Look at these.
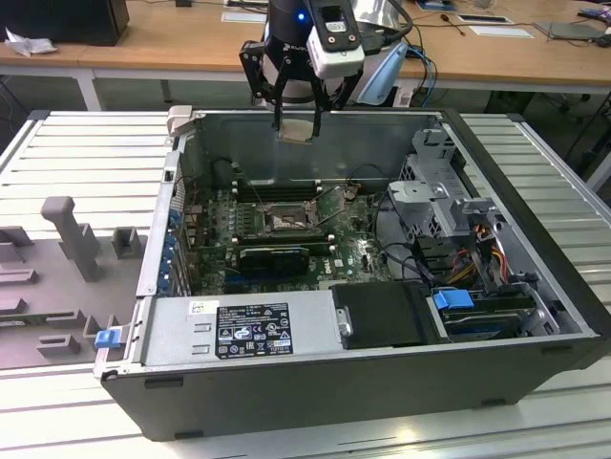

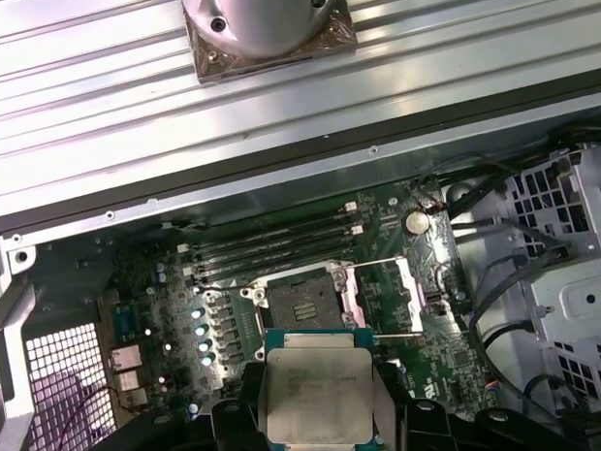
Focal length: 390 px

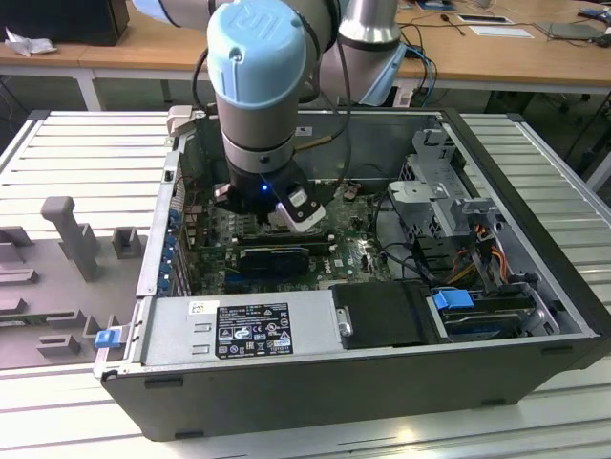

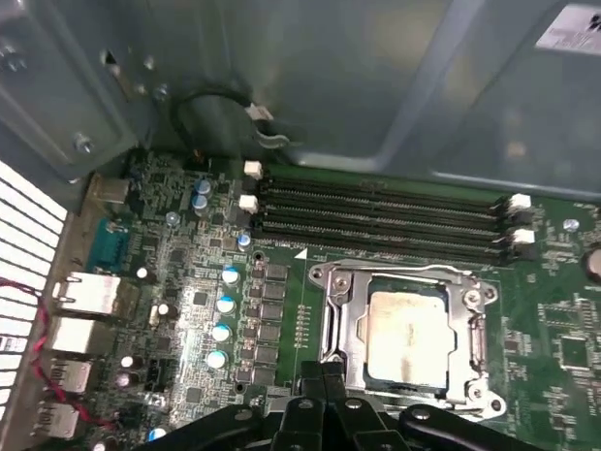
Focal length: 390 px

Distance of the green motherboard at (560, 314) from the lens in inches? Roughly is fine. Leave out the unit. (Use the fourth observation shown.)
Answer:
8
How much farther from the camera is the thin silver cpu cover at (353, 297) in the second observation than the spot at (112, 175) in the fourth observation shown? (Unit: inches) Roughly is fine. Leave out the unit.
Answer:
5
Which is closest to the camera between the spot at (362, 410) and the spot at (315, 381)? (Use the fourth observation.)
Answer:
spot at (362, 410)
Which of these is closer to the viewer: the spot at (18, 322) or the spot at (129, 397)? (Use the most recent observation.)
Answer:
spot at (18, 322)
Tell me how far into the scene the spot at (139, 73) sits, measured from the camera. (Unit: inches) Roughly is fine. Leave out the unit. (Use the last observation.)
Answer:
6
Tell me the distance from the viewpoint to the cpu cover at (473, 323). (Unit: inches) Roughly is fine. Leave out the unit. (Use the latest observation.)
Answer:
8
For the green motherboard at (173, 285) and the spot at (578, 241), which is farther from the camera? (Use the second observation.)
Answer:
green motherboard at (173, 285)
